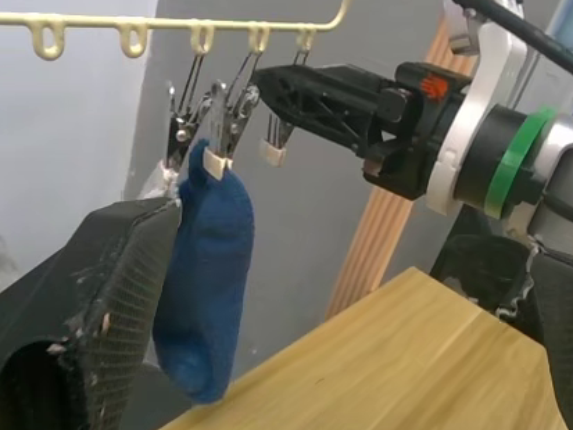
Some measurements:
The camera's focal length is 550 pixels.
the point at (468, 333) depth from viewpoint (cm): 56.6
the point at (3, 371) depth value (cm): 6.2
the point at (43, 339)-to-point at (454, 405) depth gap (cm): 40.5
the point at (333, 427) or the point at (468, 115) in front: point at (468, 115)
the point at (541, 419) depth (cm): 47.3
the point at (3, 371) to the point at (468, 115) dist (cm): 21.8
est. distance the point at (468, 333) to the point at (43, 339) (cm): 55.8
